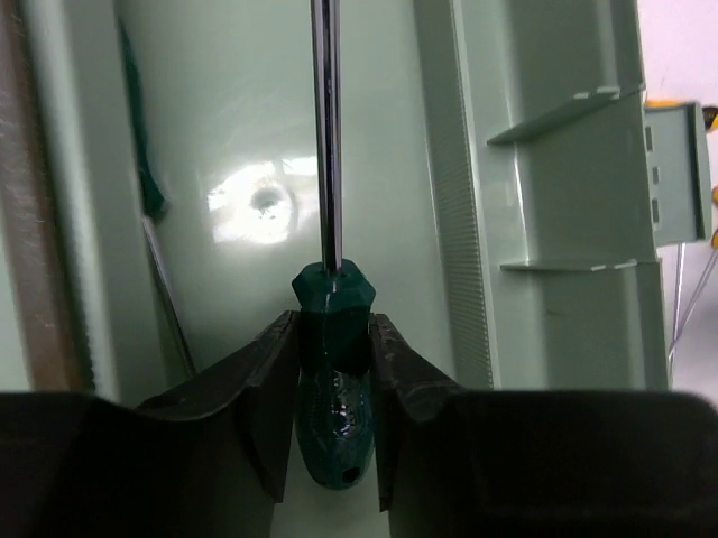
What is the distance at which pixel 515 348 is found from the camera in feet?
1.18

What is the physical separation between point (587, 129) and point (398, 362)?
264 mm

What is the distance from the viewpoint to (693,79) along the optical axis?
15.45 inches

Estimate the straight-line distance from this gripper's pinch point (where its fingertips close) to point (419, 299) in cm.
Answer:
20.0

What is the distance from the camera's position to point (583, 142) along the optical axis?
0.29 metres

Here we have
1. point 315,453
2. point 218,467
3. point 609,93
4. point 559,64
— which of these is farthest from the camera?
point 559,64

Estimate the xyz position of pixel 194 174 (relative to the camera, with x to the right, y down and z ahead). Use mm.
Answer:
(-109, -69, 307)

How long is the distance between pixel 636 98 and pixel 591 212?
73mm

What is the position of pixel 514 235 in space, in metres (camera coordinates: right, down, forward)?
(0.133, -0.030, 0.357)

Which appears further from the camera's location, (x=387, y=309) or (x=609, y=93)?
(x=387, y=309)

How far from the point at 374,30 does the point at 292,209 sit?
0.15 metres

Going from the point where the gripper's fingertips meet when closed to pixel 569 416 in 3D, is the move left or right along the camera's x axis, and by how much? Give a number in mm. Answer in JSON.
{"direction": "right", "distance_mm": 22}

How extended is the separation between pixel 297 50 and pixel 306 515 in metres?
0.34

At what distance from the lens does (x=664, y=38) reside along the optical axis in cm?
38.6

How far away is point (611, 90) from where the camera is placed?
0.826 feet

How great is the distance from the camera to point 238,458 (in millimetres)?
69

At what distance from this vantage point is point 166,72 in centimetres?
30.4

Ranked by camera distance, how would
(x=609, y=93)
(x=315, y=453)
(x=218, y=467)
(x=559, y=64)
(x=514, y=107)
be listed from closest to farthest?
(x=218, y=467)
(x=315, y=453)
(x=609, y=93)
(x=559, y=64)
(x=514, y=107)

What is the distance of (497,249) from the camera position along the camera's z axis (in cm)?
35.5

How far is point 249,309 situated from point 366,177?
130 millimetres

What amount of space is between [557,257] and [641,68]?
0.432 feet

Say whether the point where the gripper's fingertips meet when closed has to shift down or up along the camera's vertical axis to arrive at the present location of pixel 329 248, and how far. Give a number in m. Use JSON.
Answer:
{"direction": "up", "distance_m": 0.024}

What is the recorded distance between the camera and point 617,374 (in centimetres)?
28.9

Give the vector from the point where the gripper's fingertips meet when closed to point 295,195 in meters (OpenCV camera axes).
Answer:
(-0.034, -0.073, 0.169)

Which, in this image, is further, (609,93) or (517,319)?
(517,319)

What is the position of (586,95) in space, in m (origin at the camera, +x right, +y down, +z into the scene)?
(0.138, -0.104, 0.255)

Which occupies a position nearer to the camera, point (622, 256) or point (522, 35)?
point (622, 256)
